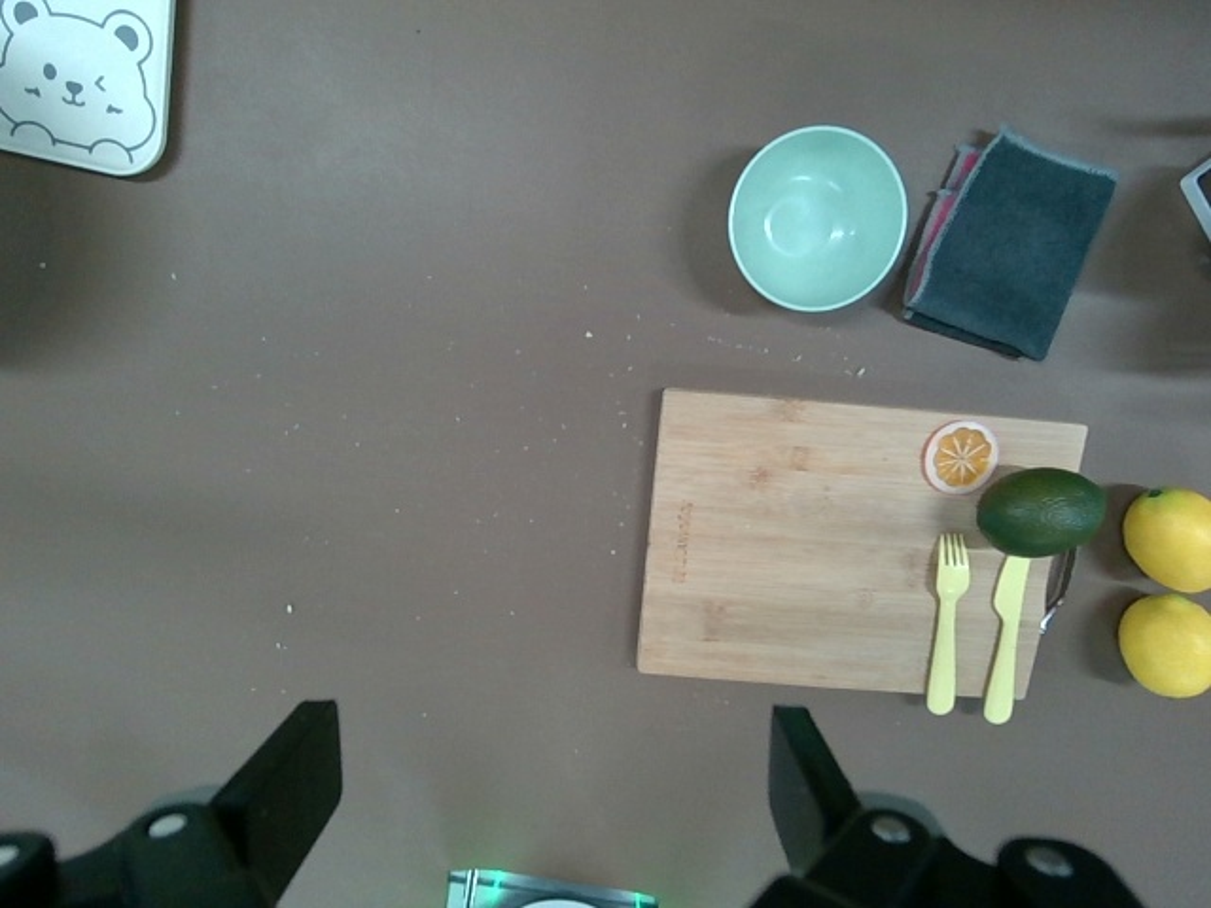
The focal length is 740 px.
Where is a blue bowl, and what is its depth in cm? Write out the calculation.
Position in the image: (818, 216)
Endpoints: (817, 125), (817, 311)
Size in the image = 311 - 125 = 186 px
Physical size: about 12.1 cm
Distance = focal length * physical size / size in the image = 740 * 12.1 / 186 = 48.1 cm
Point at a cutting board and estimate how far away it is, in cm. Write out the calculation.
Position in the image: (801, 519)
Endpoints: (850, 688), (873, 407)
Size in the image = sqrt((873 - 850)^2 + (688 - 407)^2) = 282 px
Physical size: about 23.6 cm
Distance = focal length * physical size / size in the image = 740 * 23.6 / 282 = 61.9 cm
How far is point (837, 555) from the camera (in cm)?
58.1
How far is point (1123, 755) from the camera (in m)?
0.629
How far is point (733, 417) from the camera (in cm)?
55.8
